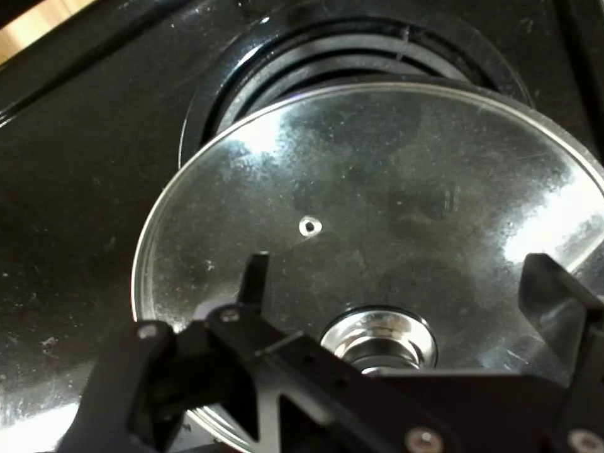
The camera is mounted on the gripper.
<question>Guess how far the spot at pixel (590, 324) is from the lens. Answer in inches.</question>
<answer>About 4.9 in.</answer>
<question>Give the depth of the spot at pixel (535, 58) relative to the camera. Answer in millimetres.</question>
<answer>About 263 mm.</answer>
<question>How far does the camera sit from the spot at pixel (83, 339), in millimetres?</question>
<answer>About 375 mm.</answer>
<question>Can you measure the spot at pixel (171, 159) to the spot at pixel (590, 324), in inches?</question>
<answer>About 10.3 in.</answer>
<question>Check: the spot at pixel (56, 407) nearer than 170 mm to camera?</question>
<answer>No.</answer>
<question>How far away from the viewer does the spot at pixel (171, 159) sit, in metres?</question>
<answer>About 0.312 m.</answer>
